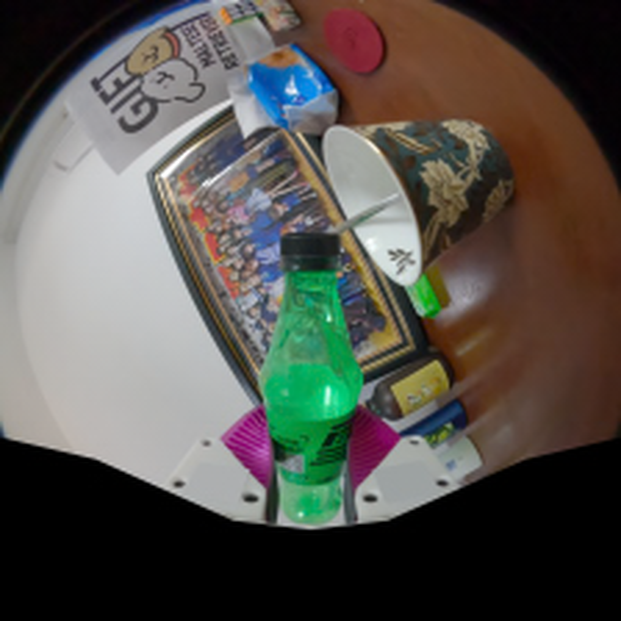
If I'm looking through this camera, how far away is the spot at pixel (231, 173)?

Estimated at 15.3 in.

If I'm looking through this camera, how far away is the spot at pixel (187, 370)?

Estimated at 20.3 in.

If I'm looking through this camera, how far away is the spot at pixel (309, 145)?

Estimated at 13.6 in.

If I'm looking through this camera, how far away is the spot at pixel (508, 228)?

Estimated at 4.5 in.

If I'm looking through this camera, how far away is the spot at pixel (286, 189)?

Estimated at 14.9 in.

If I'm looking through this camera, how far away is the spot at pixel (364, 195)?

Estimated at 5.8 in.

